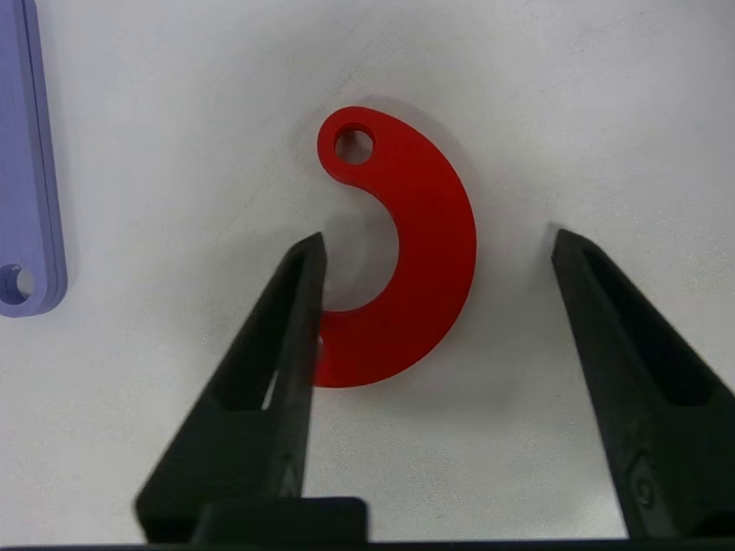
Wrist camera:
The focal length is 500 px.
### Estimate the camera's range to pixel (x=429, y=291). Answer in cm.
11.9 cm.

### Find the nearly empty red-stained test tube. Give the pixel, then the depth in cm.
Not in the image.

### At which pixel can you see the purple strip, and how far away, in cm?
(x=6, y=159), 13.1 cm

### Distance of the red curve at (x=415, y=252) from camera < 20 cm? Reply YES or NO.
YES.

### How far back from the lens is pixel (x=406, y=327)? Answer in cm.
12.0 cm.

